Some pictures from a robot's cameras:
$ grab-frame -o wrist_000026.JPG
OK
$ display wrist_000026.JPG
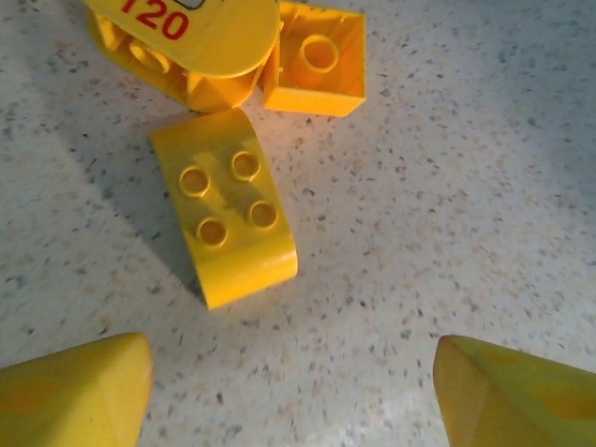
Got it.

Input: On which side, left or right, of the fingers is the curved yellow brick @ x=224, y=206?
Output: Left
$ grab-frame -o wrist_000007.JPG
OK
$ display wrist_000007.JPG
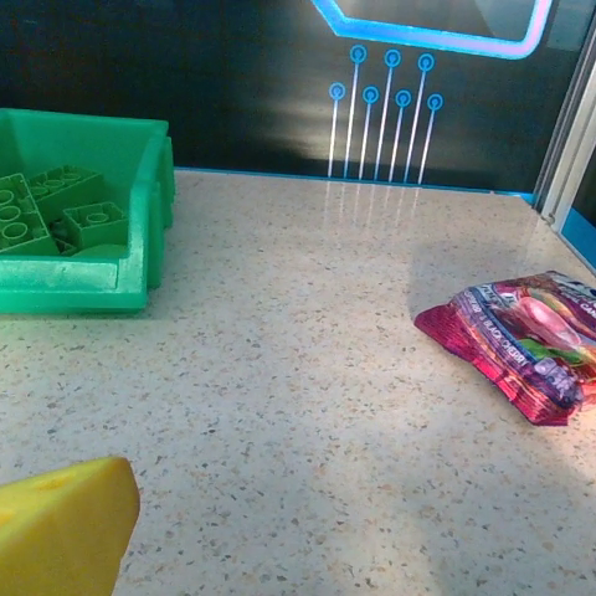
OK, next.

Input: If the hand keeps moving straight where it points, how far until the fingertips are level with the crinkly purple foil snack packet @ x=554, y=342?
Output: 184mm
